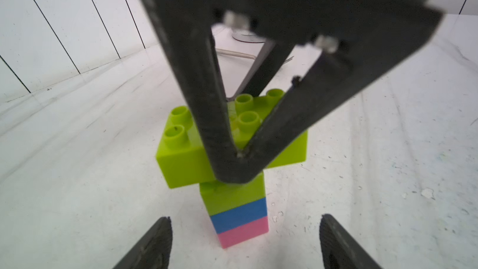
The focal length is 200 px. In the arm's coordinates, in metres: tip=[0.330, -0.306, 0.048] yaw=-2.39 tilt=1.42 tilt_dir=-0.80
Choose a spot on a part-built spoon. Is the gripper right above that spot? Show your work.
Part-built spoon: pixel (236, 202)
Spot straight below the gripper: (248, 254)
Offset right in the image ≈ -0.002 m
Offset up in the image ≈ 0.008 m
Image right, in the arm's axes = (cos(yaw), sin(yaw)) = (cos(-2.39), sin(-2.39)) = (-0.731, -0.683)
Image up, in the arm's axes = (-sin(yaw), cos(yaw)) = (0.683, -0.731)
Move = offset right · image right + offset up · image up = -0.002 · (-0.731, -0.683) + 0.008 · (0.683, -0.731) = (0.007, -0.004) m
Goal = tip + move = (0.330, -0.306) + (0.007, -0.004) = (0.337, -0.310) m
Distance to move = √(0.007² + (-0.004)²) = 0.008 m
Lined up (within 0.02 m)? 0.008 < 0.02, so yes
